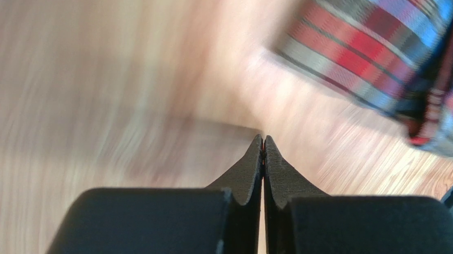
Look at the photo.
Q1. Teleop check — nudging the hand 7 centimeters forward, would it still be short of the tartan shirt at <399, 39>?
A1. Nope

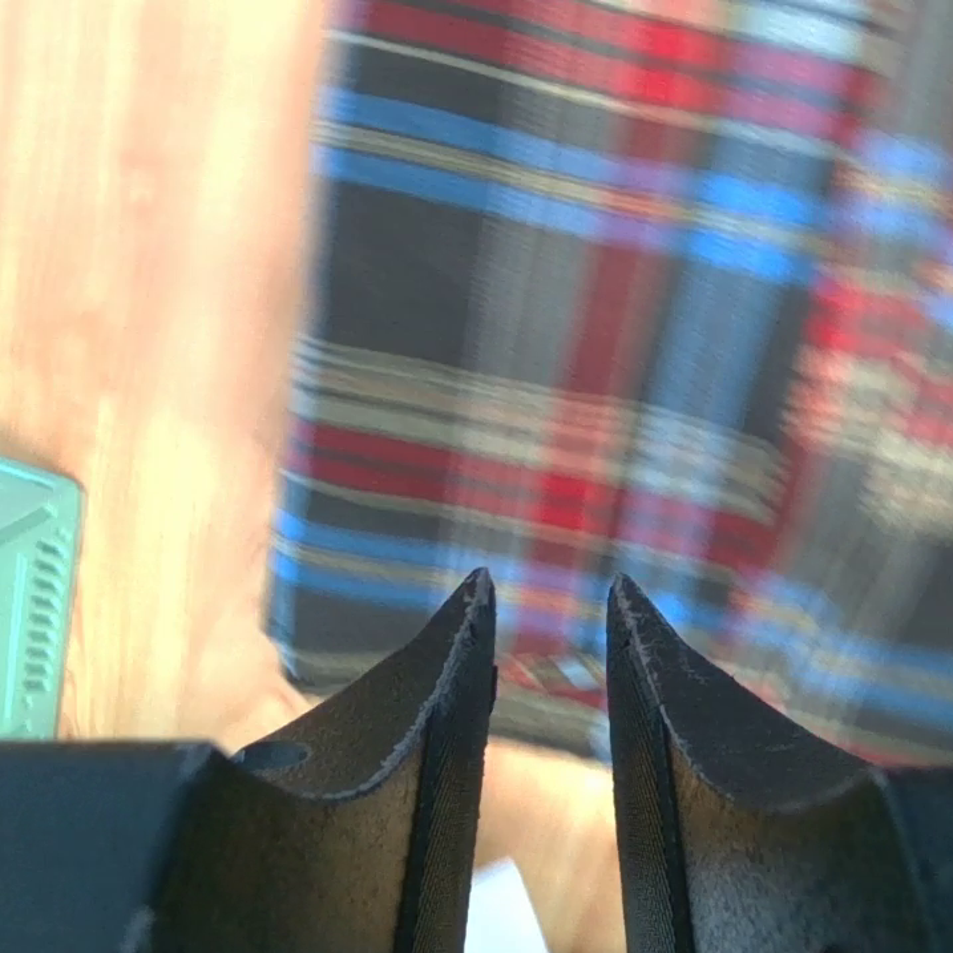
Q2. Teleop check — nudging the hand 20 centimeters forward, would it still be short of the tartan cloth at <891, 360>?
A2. Nope

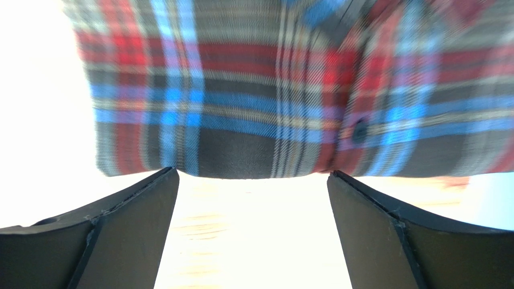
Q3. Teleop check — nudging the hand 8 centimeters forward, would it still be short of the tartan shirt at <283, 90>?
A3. Nope

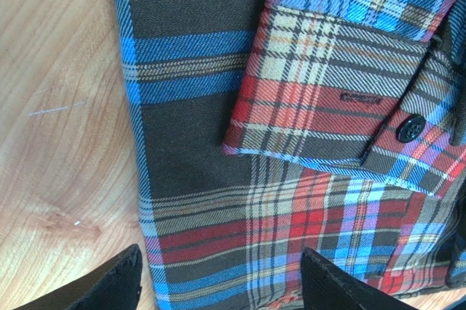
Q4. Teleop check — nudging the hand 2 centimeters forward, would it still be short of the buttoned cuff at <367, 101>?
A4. Yep

